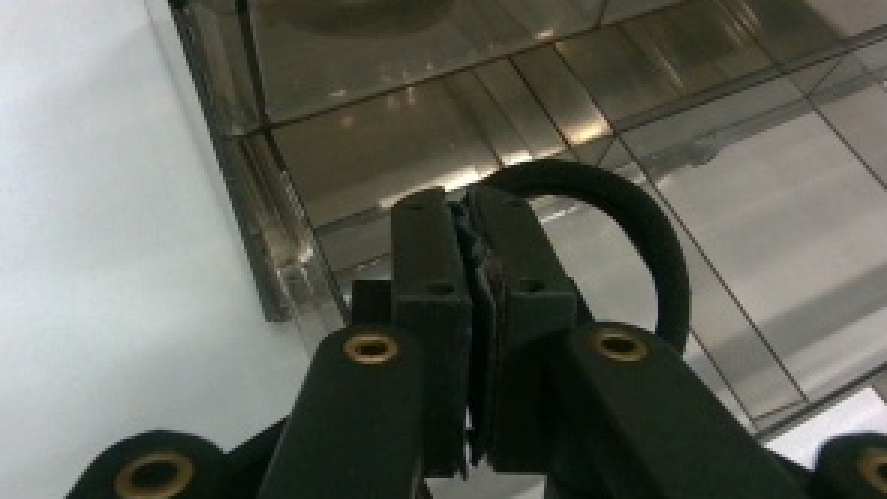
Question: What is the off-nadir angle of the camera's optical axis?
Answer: About 31°

